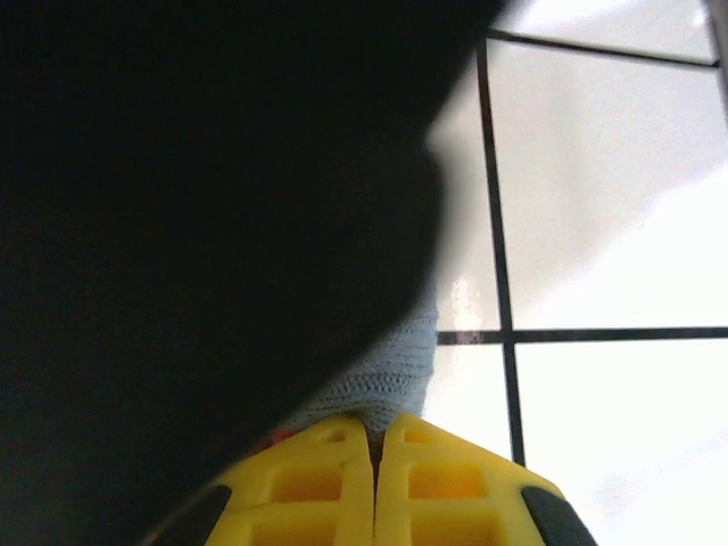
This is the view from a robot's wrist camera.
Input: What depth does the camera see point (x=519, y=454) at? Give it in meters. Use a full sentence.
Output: Point (x=519, y=454) sits 0.122 meters from the camera.
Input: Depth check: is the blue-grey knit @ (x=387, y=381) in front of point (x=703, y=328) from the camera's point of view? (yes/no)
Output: yes
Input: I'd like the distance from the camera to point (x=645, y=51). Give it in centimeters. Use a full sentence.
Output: Point (x=645, y=51) lies at roughly 16.4 centimeters from the camera.
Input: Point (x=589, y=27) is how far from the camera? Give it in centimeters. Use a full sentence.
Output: Point (x=589, y=27) lies at roughly 16.0 centimeters from the camera.
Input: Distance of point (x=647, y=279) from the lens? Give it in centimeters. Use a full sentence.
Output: The camera is separated from point (x=647, y=279) by 14.4 centimeters.
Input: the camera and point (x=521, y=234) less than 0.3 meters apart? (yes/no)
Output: yes
